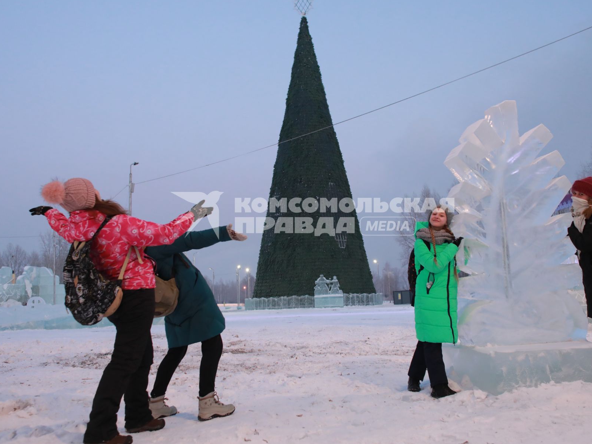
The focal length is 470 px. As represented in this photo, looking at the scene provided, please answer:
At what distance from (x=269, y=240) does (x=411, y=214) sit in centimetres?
1507

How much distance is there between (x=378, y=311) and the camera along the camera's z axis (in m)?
17.3

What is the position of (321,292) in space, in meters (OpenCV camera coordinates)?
(1.09, 3.06, 20.20)

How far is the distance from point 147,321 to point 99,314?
0.26 m

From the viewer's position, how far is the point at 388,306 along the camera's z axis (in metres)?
24.3

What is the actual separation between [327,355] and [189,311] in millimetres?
3216

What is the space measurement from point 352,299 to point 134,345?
19.1 metres

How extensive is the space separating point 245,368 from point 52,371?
2.02 meters

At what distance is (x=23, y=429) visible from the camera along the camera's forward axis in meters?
2.76

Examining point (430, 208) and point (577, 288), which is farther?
point (430, 208)

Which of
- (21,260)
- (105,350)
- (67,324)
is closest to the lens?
(105,350)

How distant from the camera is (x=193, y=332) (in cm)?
303

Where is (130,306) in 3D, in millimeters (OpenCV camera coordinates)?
(-896, 456, 2571)

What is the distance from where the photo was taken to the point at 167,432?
2766mm

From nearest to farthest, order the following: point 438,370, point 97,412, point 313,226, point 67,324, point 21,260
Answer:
point 97,412 < point 438,370 < point 67,324 < point 313,226 < point 21,260

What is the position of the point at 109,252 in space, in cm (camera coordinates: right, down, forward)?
(-101, 17, 258)

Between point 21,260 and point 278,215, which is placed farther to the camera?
point 21,260

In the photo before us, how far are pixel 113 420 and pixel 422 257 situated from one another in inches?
88.1

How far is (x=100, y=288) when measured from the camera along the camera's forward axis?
250cm

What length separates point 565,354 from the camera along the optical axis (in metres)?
3.15

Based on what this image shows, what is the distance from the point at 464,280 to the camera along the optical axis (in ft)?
11.6

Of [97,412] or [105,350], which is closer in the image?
[97,412]

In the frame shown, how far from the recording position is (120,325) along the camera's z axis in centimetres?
257
